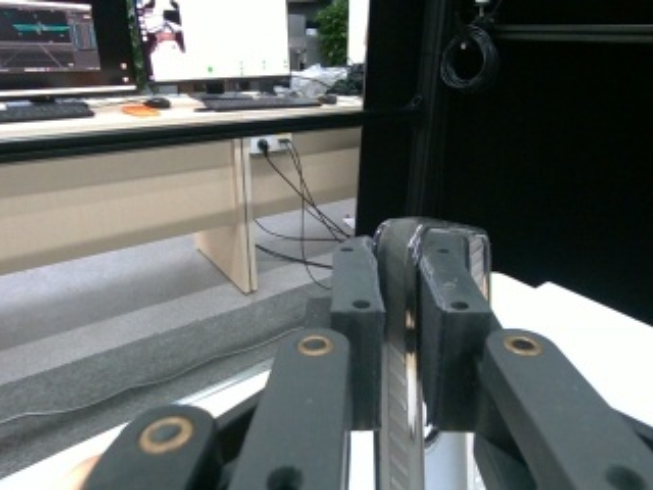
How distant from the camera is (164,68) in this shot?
172.2cm

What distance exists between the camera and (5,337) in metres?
1.67

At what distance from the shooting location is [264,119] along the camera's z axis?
1.13 metres

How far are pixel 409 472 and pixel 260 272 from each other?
1.99m

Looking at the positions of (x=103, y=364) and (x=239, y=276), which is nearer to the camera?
(x=103, y=364)

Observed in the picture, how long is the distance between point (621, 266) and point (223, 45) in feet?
5.30

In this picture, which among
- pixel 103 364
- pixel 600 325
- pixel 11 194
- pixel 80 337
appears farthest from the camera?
pixel 80 337

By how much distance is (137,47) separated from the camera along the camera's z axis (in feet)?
5.42

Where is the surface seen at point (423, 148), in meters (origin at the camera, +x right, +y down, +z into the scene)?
(0.324, -0.322, 1.455)

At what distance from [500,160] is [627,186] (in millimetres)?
361

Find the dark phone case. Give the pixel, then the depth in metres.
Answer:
(403,346), 0.095 metres

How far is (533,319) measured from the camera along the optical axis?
56.8 centimetres

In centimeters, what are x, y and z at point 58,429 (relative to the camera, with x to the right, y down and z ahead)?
(-75.3, 52.1, 128.7)

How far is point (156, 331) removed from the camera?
5.537 feet

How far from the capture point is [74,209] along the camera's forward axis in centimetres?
144.4

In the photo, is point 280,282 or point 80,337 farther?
point 280,282

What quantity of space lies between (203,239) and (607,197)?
1.72 meters

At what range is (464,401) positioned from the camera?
79mm
